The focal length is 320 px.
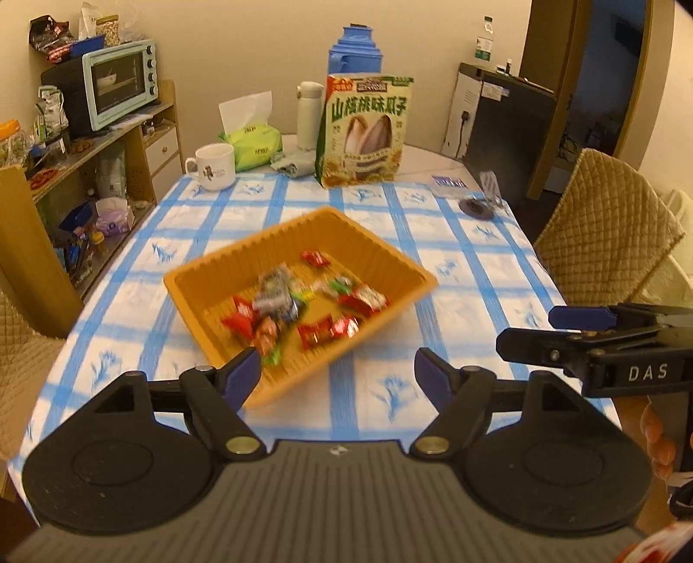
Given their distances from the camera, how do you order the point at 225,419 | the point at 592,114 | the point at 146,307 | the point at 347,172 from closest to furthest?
the point at 225,419 → the point at 146,307 → the point at 347,172 → the point at 592,114

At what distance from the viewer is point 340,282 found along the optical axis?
1.419 feet

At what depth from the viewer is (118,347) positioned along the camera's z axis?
13.40 inches

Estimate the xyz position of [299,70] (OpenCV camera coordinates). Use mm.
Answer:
(-155, -818, 1108)

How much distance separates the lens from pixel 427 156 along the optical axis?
2.894 ft

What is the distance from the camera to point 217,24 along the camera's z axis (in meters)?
0.950

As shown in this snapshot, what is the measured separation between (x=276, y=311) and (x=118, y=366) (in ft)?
0.716

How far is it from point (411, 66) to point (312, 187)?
835 millimetres

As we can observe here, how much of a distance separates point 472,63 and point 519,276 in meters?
0.986

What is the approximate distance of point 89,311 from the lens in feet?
1.229

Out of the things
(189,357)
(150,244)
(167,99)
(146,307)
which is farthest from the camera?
(167,99)

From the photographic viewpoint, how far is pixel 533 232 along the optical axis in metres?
2.182

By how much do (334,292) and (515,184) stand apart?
98.3 centimetres

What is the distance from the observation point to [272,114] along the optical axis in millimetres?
1233

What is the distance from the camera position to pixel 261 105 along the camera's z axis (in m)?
0.672

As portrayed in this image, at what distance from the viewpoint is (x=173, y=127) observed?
1207 millimetres

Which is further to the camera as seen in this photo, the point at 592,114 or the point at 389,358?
the point at 592,114

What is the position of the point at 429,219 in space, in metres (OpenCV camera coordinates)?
(0.179, -0.107, 0.613)

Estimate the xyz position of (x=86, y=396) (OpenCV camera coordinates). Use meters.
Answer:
(-0.303, 0.147, 0.281)

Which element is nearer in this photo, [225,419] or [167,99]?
[225,419]

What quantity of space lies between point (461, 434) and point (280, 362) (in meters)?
0.313

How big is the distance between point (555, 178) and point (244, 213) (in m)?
3.297

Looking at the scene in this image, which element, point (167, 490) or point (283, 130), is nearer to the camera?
point (167, 490)
